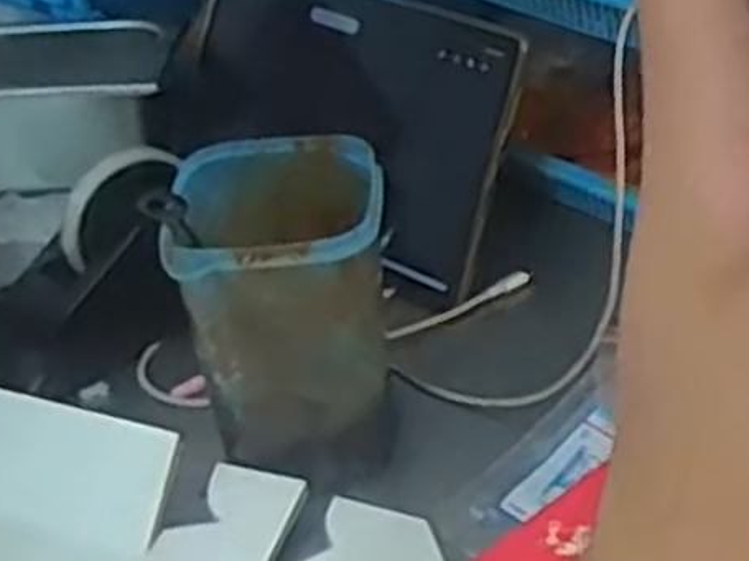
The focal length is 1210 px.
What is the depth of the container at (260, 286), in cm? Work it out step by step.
Edges: (270, 137), (276, 469)
Physical size ≈ 16.4 cm
Size in the image = √((276 - 270)² + (469 - 137)²) = 332 px
Distance = focal length × physical size / size in the image = 1210 × 16.4 / 332 = 59.8 cm
